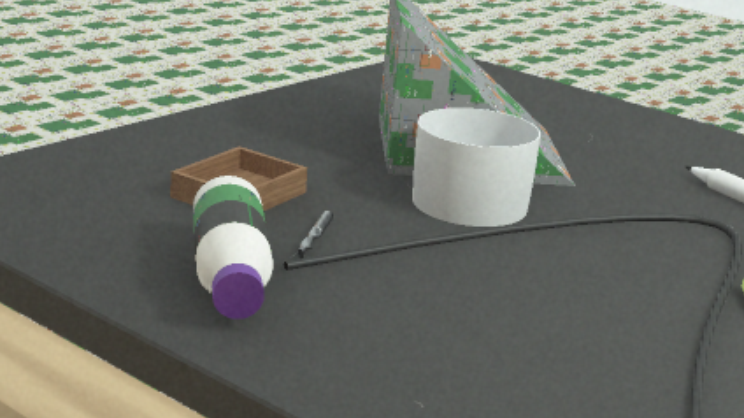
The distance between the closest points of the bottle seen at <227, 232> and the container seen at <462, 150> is 14 cm.
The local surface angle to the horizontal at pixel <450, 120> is 90 deg.
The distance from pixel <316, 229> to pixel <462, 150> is 12 cm.
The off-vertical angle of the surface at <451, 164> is 1 deg.
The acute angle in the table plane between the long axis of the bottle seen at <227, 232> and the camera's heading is 11 deg.
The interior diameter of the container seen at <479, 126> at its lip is 9 cm.
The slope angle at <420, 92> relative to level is 90 deg.
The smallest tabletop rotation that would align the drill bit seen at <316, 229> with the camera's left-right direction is 77 deg.
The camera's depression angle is 22 deg.
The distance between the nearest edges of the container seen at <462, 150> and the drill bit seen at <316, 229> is 7 cm.
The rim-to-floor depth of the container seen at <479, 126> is 6 cm.
